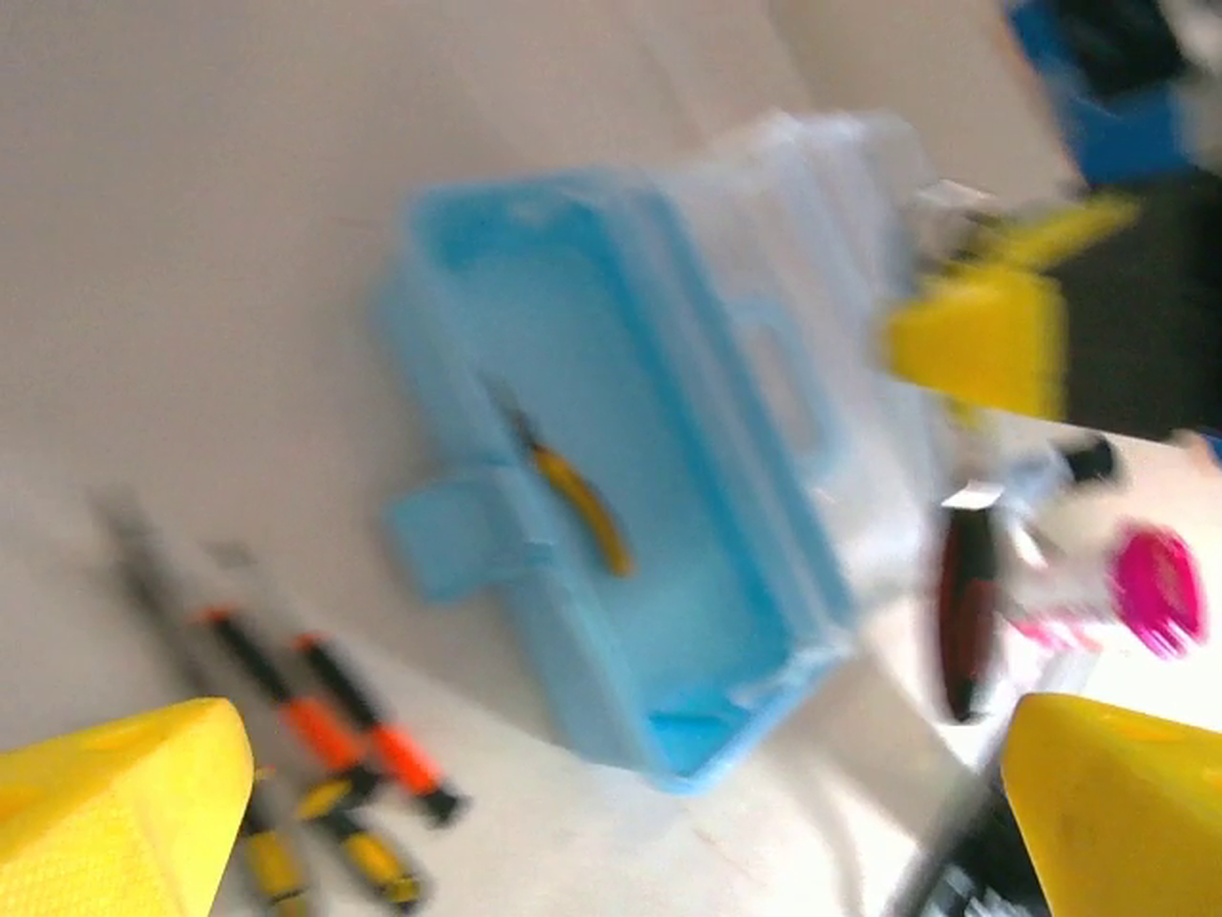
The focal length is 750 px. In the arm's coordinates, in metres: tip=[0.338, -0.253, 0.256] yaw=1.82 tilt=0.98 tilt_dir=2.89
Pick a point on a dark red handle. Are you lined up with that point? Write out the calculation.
Dark red handle: pixel (970, 610)
Spot straight below the gripper: (255, 743)
Error right in the image ≈ 0.136 m
Error up in the image ≈ 0.032 m
Image right, in the arm's axes = (cos(yaw), sin(yaw)) = (cos(1.82), sin(1.82)) = (-0.247, 0.969)
Image up, in the arm's axes = (-sin(yaw), cos(yaw)) = (-0.969, -0.247)
Move = error right × image right + error up × image up = 0.136 × (-0.247, 0.969) + 0.032 × (-0.969, -0.247) = (-0.065, 0.124) m
New position = tip + move = (0.338, -0.253) + (-0.065, 0.124) = (0.273, -0.129) m
Length of the move = √((-0.065)² + 0.124²) = 0.140 m
Lined up (within 0.02 m)? 0.140 ≥ 0.02, so no
